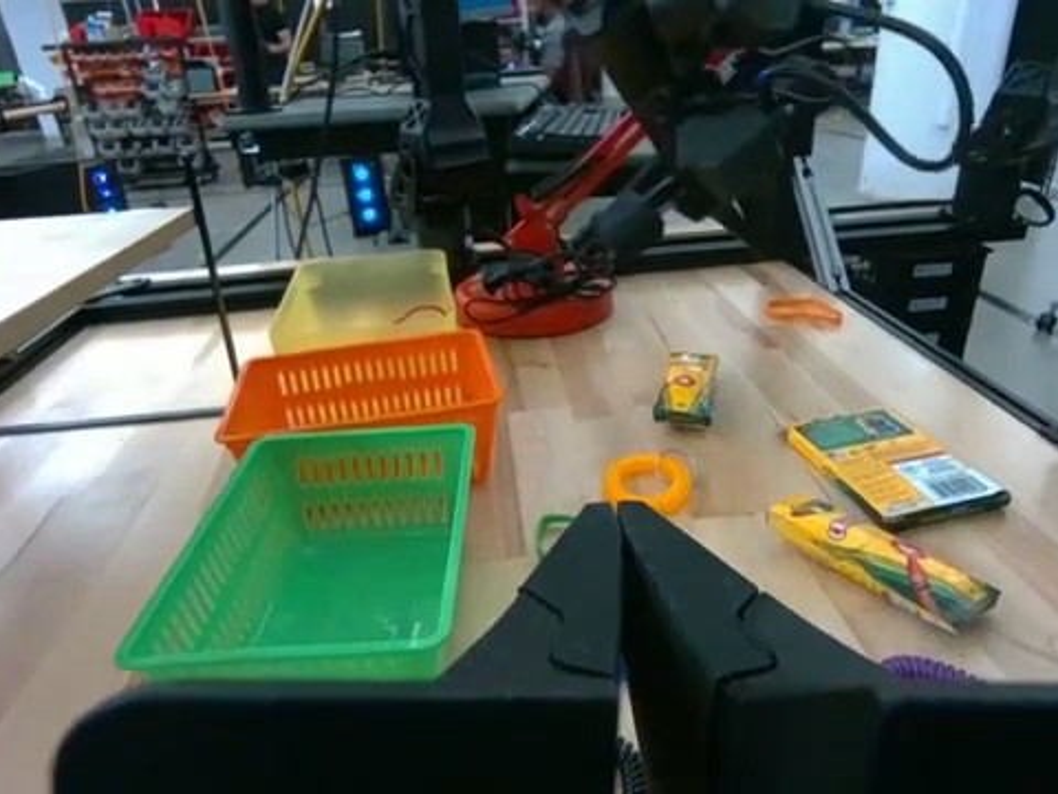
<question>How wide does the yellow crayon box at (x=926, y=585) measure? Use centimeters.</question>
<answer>Looks like 2.5 centimeters.</answer>
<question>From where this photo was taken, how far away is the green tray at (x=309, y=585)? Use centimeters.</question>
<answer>Around 34.5 centimeters.</answer>
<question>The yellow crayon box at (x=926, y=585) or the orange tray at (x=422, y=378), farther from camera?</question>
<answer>The orange tray is the more distant one.</answer>
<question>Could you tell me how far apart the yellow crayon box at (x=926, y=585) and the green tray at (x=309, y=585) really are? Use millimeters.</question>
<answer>About 278 millimeters, straight-line.</answer>
